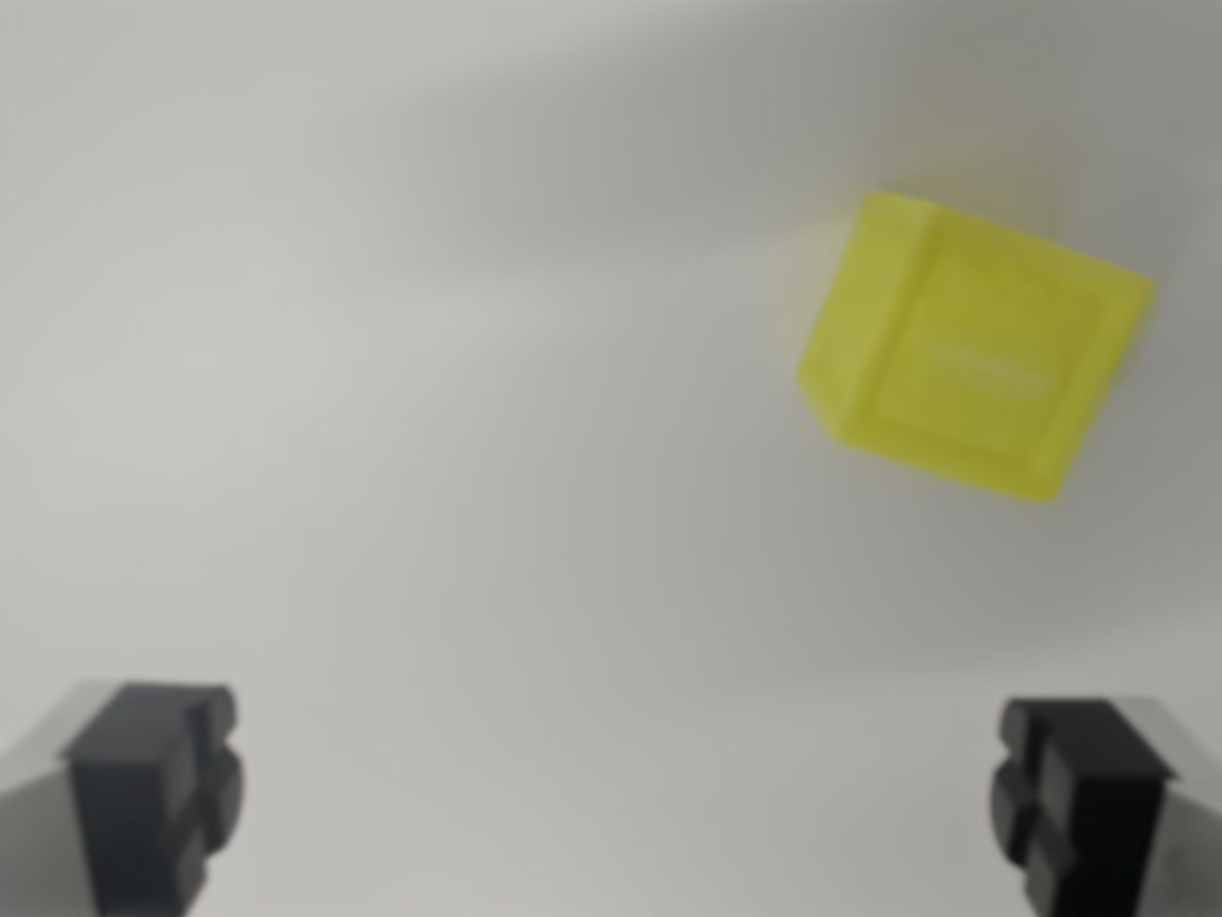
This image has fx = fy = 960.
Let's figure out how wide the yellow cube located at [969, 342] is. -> 6.8 centimeters.
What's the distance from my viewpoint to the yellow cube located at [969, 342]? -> 20.9 centimeters.
